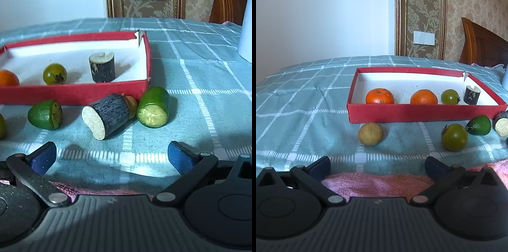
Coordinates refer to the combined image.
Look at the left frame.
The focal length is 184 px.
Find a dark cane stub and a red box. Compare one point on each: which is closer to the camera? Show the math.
Dark cane stub: pixel (102, 67), depth ≈ 23.8 cm
Red box: pixel (46, 93), depth ≈ 20.6 cm
Compare the depths: 20.6 < 23.8
Answer: red box
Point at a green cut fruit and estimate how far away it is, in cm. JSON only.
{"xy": [46, 115], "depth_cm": 17.2}
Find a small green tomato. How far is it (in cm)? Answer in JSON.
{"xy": [54, 73], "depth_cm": 23.8}
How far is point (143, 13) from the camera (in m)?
0.85
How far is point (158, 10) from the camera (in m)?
0.85
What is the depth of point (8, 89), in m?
0.21
